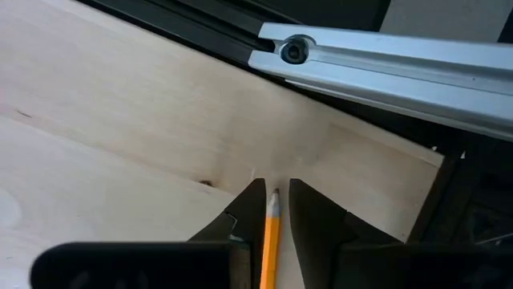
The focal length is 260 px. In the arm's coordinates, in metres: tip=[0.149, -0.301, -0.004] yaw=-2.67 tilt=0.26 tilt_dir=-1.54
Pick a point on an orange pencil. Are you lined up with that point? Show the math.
Orange pencil: pixel (270, 241)
Where the gripper would land: (277, 185)
Offset right in the image ≈ -0.003 m
Offset up in the image ≈ -0.026 m
Image right, in the arm's axes = (cos(yaw), sin(yaw)) = (cos(-2.67), sin(-2.67)) = (-0.891, -0.454)
Image up, in the arm's axes = (-sin(yaw), cos(yaw)) = (0.454, -0.891)
Move = offset right · image right + offset up · image up = -0.003 · (-0.891, -0.454) + (-0.026) · (0.454, -0.891) = (-0.009, 0.025) m
Goal = tip + move = (0.149, -0.301) + (-0.009, 0.025) = (0.140, -0.276) m
Distance to move = √((-0.009)² + 0.025²) = 0.027 m
Lined up (within 0.02 m)? 0.027 ≥ 0.02, so no
